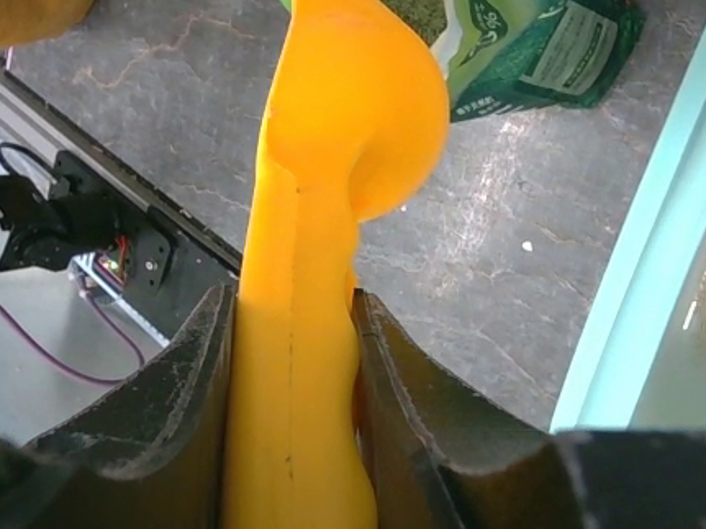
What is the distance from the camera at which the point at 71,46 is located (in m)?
0.73

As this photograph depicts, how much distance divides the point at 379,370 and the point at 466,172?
0.42 metres

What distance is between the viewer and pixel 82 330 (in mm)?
809

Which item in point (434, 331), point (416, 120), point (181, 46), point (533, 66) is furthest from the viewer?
point (181, 46)

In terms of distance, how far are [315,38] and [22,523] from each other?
14.9cm

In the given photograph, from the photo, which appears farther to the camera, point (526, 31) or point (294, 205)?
point (526, 31)

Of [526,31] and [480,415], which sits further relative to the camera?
[526,31]

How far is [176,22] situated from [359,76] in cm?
52.7

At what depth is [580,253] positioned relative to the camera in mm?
476

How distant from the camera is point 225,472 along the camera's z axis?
0.10m

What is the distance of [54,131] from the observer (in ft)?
2.51

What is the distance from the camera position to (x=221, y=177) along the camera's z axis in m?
0.64

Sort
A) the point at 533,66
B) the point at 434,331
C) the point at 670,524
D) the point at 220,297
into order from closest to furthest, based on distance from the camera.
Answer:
the point at 670,524
the point at 220,297
the point at 533,66
the point at 434,331

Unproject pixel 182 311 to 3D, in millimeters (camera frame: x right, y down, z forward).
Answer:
(-171, 47, 699)

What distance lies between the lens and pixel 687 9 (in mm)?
411

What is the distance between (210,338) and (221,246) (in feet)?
1.84

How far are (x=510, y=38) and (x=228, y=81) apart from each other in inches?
14.17

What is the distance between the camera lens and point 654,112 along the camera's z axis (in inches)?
17.03

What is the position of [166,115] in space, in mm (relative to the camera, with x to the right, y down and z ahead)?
(-181, -144, 665)

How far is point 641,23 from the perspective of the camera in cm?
42.5

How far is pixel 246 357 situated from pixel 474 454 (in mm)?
57

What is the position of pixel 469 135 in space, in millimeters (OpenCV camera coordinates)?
(81, -92, 500)

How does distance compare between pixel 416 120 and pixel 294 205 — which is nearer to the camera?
pixel 294 205
